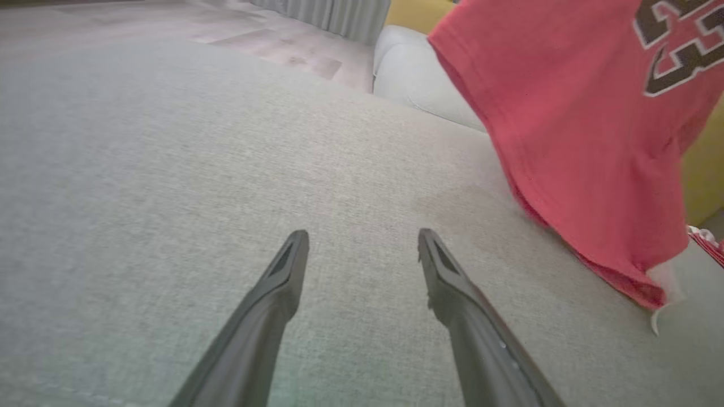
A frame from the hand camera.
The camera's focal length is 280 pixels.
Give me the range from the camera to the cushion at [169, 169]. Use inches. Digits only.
7.0
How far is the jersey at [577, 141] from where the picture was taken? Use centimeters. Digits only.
23.4
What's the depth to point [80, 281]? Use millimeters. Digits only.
124
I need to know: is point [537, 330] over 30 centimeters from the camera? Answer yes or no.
no
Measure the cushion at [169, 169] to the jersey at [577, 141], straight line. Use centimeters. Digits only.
31.9
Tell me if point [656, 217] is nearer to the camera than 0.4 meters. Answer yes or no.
yes
